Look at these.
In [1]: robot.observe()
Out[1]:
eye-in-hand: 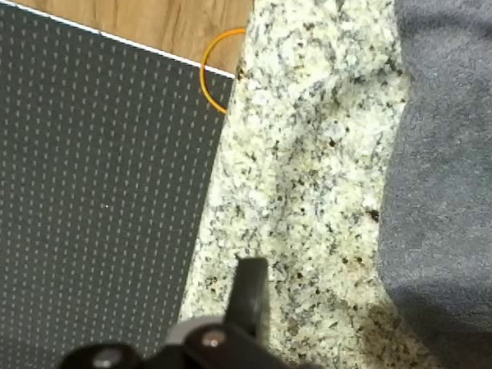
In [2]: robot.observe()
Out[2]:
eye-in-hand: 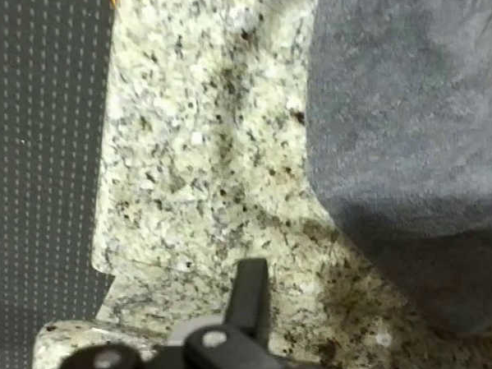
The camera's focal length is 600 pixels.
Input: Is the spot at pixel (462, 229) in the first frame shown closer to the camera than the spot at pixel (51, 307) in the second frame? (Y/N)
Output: Y
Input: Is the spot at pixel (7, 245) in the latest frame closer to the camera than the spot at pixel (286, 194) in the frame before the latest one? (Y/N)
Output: N
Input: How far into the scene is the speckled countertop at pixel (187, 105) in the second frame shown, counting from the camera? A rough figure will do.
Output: about 431 mm
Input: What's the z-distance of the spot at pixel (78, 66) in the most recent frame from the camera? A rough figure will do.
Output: about 1424 mm
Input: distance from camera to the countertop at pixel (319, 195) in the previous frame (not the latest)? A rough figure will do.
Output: about 473 mm
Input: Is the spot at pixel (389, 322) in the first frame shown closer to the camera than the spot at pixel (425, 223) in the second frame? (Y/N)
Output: N
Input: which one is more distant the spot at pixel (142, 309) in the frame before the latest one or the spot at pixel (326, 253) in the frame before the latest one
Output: the spot at pixel (142, 309) in the frame before the latest one
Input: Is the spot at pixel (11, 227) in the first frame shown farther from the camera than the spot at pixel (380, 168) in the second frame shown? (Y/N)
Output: Y
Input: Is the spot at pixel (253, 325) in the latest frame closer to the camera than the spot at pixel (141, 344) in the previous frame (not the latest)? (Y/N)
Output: Y
